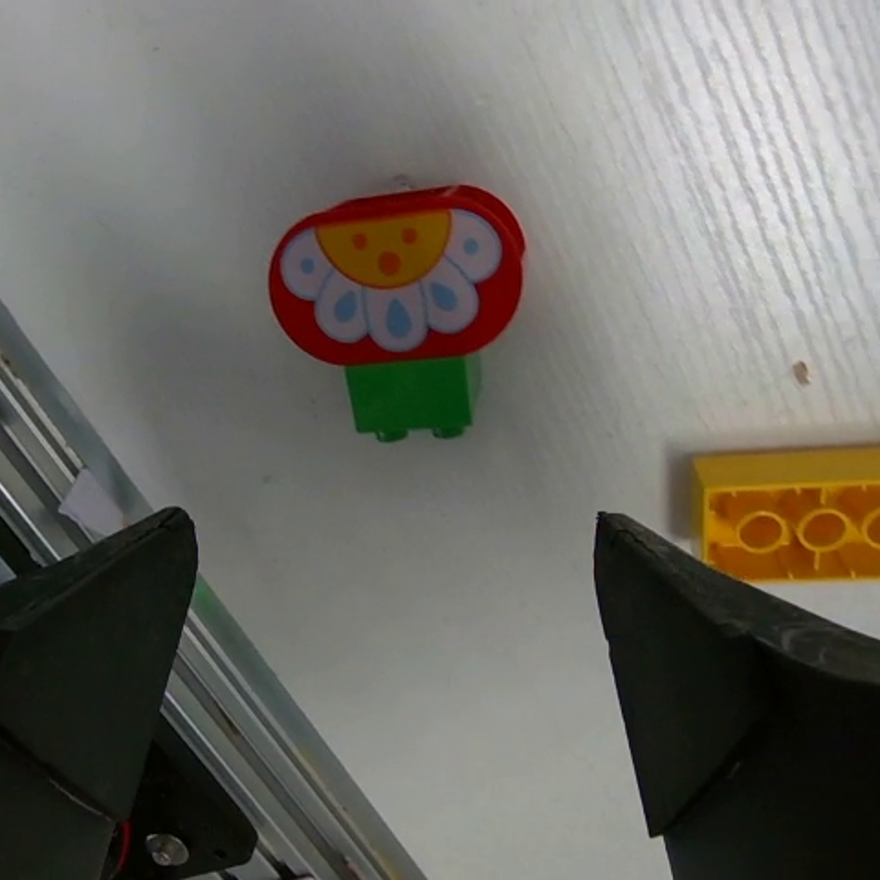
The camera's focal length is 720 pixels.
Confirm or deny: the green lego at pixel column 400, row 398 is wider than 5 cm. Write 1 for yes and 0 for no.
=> 0
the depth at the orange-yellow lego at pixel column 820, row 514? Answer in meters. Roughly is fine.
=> It's 0.20 m away.
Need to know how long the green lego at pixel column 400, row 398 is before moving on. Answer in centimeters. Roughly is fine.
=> It measures roughly 3 cm.
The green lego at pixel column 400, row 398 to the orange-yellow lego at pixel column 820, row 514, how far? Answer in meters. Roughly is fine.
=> I'd say 0.12 m.
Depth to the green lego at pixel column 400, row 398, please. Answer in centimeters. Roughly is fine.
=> Somewhere near 19 cm.
